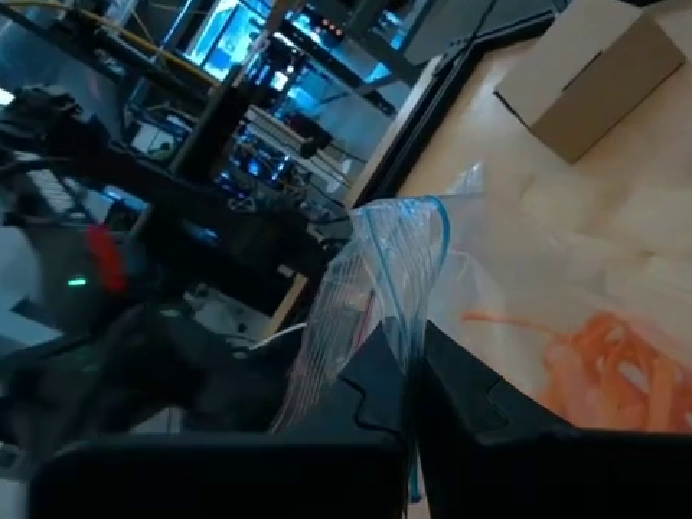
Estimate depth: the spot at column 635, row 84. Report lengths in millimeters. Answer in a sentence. The camera sees the spot at column 635, row 84 at a depth of 334 millimeters.
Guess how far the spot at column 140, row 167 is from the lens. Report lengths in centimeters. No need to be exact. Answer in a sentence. Relative to the camera, the spot at column 140, row 167 sits at a depth of 52 centimeters.
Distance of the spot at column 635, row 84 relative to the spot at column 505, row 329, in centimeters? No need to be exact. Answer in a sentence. Between the spot at column 505, row 329 and the spot at column 635, row 84, the distance is 20 centimeters.
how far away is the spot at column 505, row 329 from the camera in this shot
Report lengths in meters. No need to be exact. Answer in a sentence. From the lens, the spot at column 505, row 329 is about 0.34 meters away.
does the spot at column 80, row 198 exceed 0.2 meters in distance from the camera yes
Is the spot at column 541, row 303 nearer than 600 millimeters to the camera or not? yes
